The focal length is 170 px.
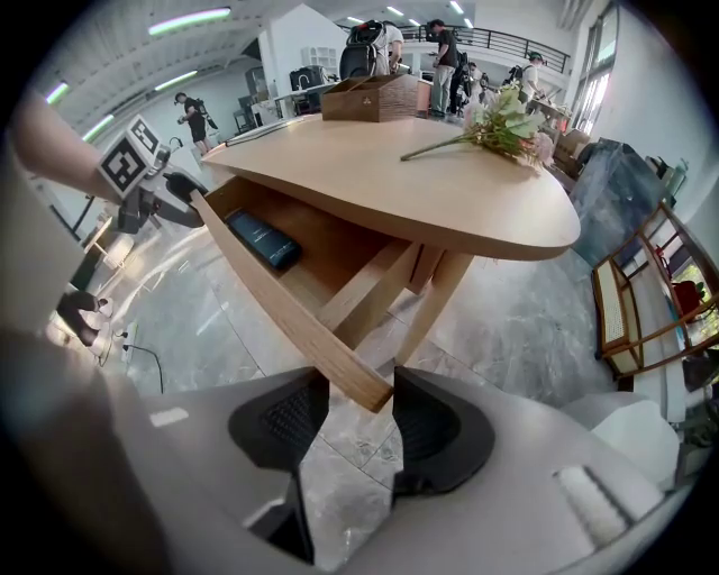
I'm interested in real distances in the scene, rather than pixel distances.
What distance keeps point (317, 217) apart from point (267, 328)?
1.474 feet

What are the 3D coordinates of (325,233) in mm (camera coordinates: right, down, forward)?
(-45, -61, 197)

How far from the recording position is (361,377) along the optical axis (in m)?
0.084

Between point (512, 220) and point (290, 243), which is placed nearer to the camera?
point (512, 220)

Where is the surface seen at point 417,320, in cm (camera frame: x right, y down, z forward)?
(9.0, 6.0, 26.6)

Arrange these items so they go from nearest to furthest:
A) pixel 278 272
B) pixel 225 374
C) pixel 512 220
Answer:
pixel 512 220 < pixel 278 272 < pixel 225 374

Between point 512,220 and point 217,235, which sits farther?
point 217,235

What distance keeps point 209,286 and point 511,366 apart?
1196 mm

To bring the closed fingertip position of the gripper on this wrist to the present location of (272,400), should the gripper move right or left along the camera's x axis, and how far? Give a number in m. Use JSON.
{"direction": "left", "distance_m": 0.030}

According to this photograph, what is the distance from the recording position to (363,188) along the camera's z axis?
0.337ft

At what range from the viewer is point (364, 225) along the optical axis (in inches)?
4.01

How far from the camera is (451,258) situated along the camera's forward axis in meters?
0.151

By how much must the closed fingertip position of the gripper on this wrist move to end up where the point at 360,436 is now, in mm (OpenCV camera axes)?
(1, 335, 237)

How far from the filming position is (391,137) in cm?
18.7

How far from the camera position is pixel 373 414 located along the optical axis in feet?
1.223

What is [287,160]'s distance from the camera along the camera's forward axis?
0.154 metres

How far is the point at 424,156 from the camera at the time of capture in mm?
140

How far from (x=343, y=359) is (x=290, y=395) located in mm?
33

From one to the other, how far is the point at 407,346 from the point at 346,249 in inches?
10.13

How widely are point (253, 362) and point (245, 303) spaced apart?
0.731 feet

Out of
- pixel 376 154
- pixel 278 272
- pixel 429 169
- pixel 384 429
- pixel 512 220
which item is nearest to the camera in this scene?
pixel 512 220

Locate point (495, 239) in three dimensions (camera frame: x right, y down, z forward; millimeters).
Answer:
(72, -24, 75)

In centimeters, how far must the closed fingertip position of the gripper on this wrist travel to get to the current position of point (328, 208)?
10.6

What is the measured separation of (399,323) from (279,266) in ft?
1.370

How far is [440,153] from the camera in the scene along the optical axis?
0.494ft

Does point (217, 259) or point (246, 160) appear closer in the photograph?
point (246, 160)

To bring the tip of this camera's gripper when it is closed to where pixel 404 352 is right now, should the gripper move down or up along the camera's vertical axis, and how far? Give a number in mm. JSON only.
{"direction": "down", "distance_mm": 102}
